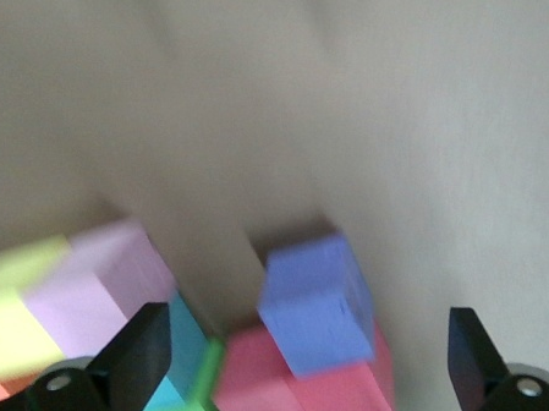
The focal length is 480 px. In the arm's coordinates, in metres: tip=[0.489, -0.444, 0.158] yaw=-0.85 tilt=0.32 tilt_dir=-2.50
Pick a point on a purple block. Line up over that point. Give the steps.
Purple block: at (114, 272)
Where the gripper would land: (329, 146)
Gap right in the image ≈ -0.142 m
Gap up in the image ≈ -0.069 m
Image right, in the arm's axes = (cos(yaw), sin(yaw)) = (cos(-0.85), sin(-0.85)) = (0.660, -0.751)
Image up, in the arm's axes = (-sin(yaw), cos(yaw)) = (0.751, 0.660)
Move = gap right * image right + gap up * image up = -0.142 * (0.660, -0.751) + (-0.069) * (0.751, 0.660) = (-0.146, 0.061) m
Target = tip + move = (0.489, -0.444) + (-0.146, 0.061) = (0.343, -0.383) m
Distance to move = sqrt((-0.146)^2 + 0.061^2) = 0.158 m
Lined up before moving (within 0.02 m)? 0.158 >= 0.02, so no
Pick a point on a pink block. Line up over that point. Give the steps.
Pink block: at (253, 396)
Where the gripper would land: (329, 146)
Gap right in the image ≈ -0.058 m
Gap up in the image ≈ -0.170 m
Image right, in the arm's axes = (cos(yaw), sin(yaw)) = (cos(-0.85), sin(-0.85)) = (0.660, -0.751)
Image up, in the arm's axes = (-sin(yaw), cos(yaw)) = (0.751, 0.660)
Move = gap right * image right + gap up * image up = -0.058 * (0.660, -0.751) + (-0.170) * (0.751, 0.660) = (-0.166, -0.069) m
Target = tip + move = (0.489, -0.444) + (-0.166, -0.069) = (0.323, -0.513) m
Distance to move = sqrt((-0.166)^2 + (-0.069)^2) = 0.180 m
Lined up before moving (within 0.02 m)? 0.180 >= 0.02, so no
